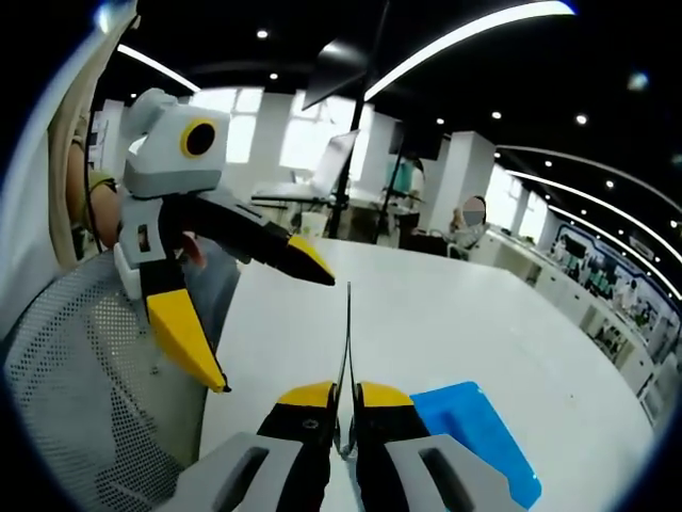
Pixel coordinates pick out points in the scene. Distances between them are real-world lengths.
distance from pixel (243, 184) to pixel (402, 174)	3.15 m.
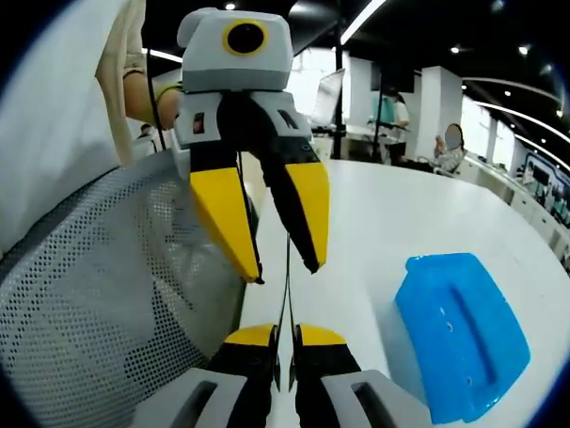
distance from pixel (284, 156) to pixel (280, 98)	0.06 m.
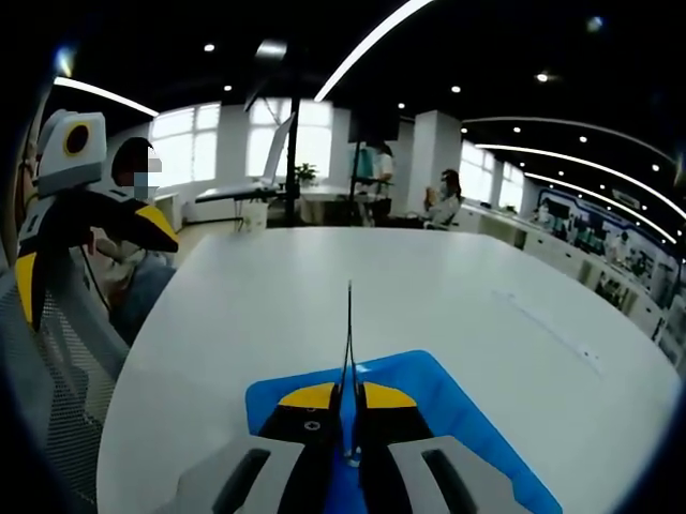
distance from pixel (528, 253) to pixel (501, 174)	4.44 m.
